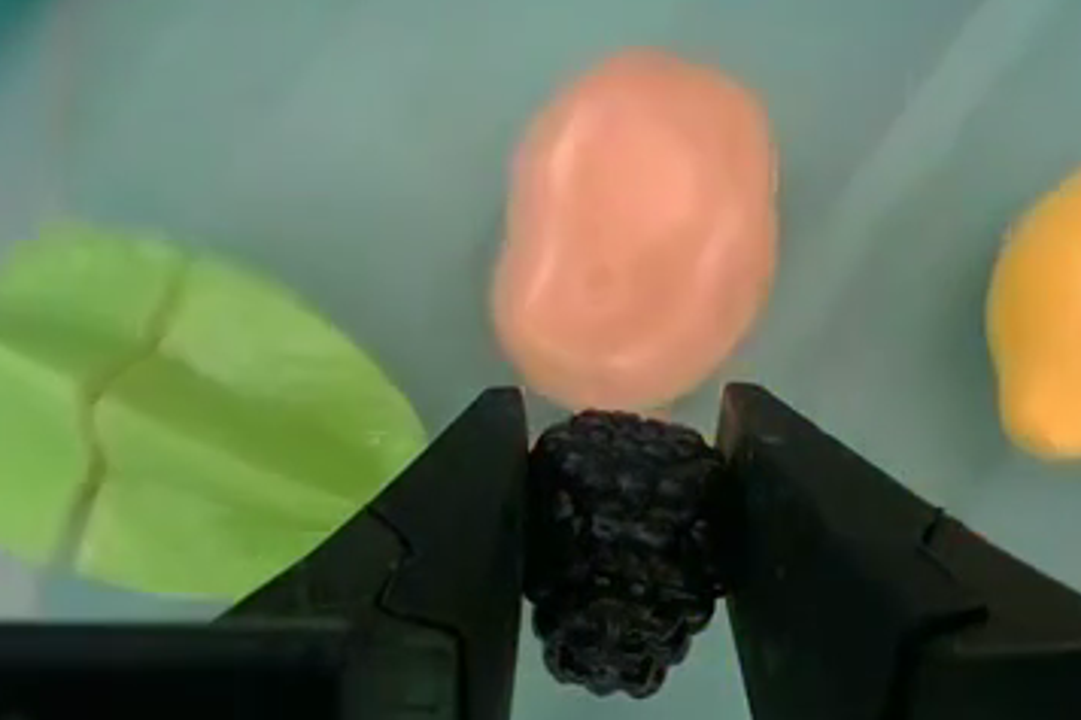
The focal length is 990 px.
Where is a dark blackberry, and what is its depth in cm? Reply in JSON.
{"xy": [624, 469], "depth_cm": 8.9}
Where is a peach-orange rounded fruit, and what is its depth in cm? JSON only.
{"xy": [636, 262], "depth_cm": 12.8}
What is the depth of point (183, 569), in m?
0.128
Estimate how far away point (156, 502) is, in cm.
12.5
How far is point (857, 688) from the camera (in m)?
0.067
